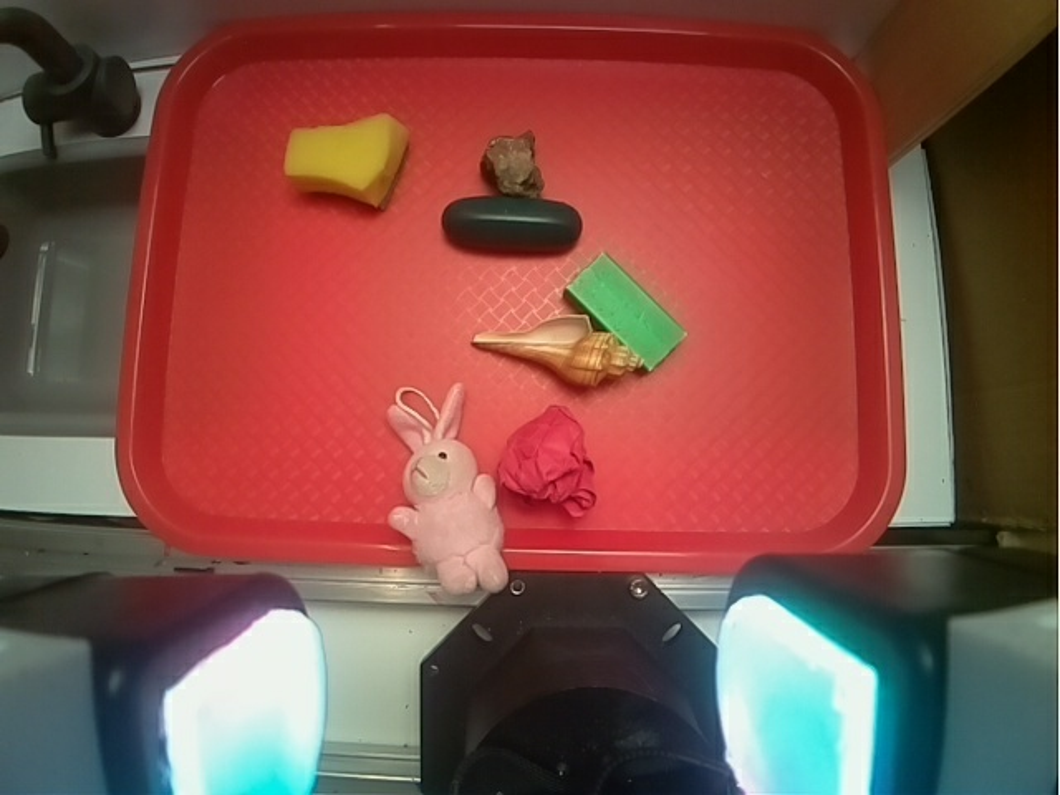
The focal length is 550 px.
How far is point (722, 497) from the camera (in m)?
0.287
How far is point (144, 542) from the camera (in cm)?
28.9
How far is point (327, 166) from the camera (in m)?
0.278
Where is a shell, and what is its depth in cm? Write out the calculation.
Location: (562, 353)
Endpoints: (551, 371), (574, 314)
Span in pixels = √((574 − 551)² + (371 − 314)²) = 61 px
Real span ≈ 3.2 cm
Depth = focal length × real span ÷ span in pixels = 550 × 3.2 ÷ 61 = 28.9 cm
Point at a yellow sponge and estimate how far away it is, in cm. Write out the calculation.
Location: (345, 158)
Endpoints: (288, 140), (401, 166)
Span in pixels = √((401 − 288)² + (166 − 140)²) = 116 px
Real span ≈ 6.0 cm
Depth = focal length × real span ÷ span in pixels = 550 × 6.0 ÷ 116 = 28.4 cm
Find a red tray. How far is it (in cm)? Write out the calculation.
Location: (497, 33)
Endpoints: (131, 282), (894, 305)
Span in pixels = √((894 − 131)² + (305 − 282)²) = 763 px
Real span ≈ 41.4 cm
Depth = focal length × real span ÷ span in pixels = 550 × 41.4 ÷ 763 = 29.8 cm
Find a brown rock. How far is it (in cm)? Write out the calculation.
Location: (515, 161)
Endpoints: (506, 137), (516, 195)
Span in pixels = √((516 − 506)² + (195 − 137)²) = 59 px
Real span ≈ 3.0 cm
Depth = focal length × real span ÷ span in pixels = 550 × 3.0 ÷ 59 = 28.0 cm
